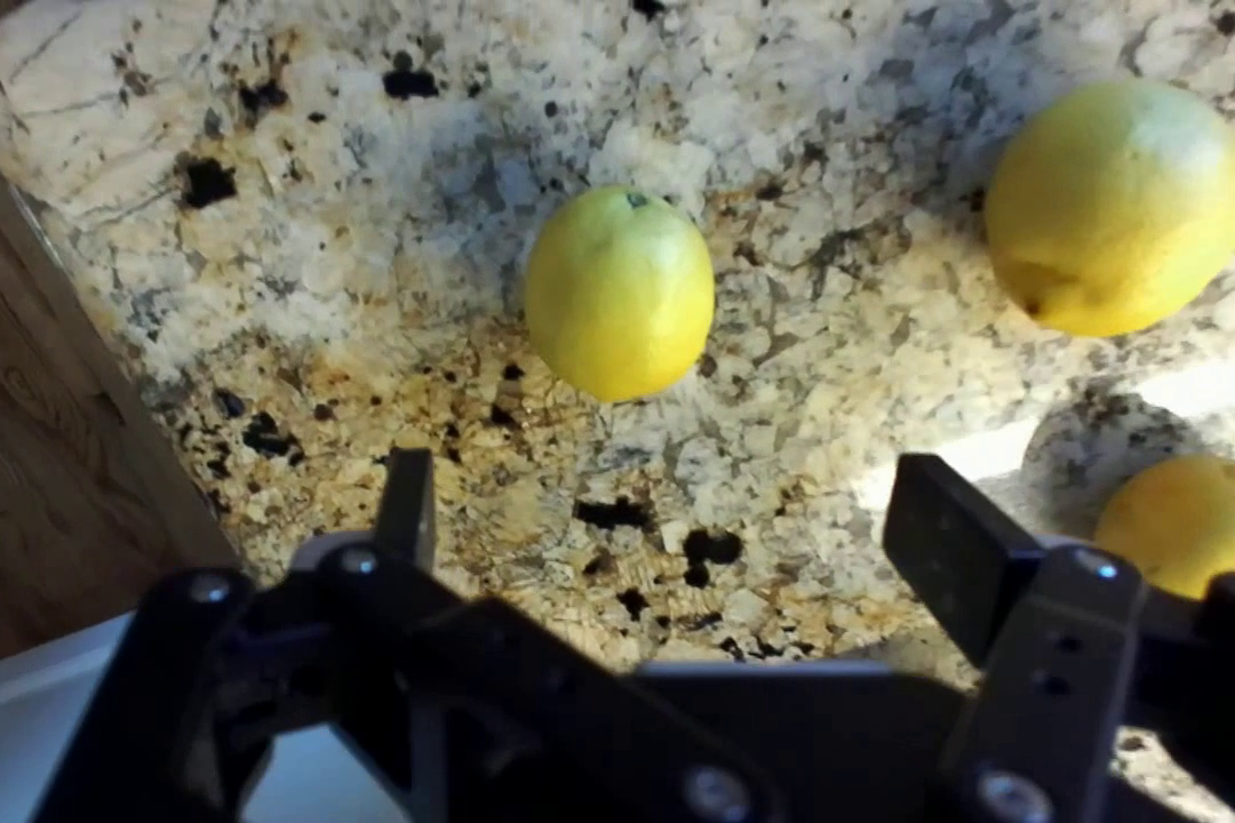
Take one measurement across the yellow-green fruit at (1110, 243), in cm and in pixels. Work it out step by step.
True size ≈ 6.7 cm
Edges: (1110, 82), (1110, 335)
Size in the image = 335 - 82 = 253 px
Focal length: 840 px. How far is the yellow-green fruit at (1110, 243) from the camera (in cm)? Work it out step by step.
Distance from the camera = focal length × true size / size in the image = 840 × 6.7 / 253 = 22.2 cm
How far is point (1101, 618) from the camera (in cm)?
9.8
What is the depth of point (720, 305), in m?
0.289
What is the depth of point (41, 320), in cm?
132.3
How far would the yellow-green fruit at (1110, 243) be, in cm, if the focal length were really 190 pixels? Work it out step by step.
Distance from the camera = focal length × true size / size in the image = 190 × 6.7 / 253 = 5.0 cm
